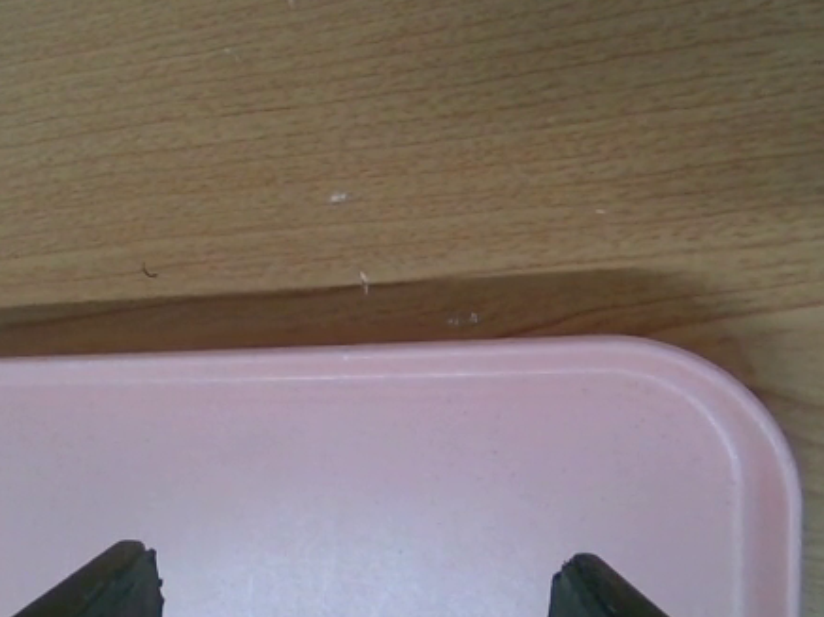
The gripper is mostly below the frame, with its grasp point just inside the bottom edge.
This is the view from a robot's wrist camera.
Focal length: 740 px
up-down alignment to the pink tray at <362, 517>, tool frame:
0.045 meters down
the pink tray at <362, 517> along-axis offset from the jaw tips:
0.068 meters
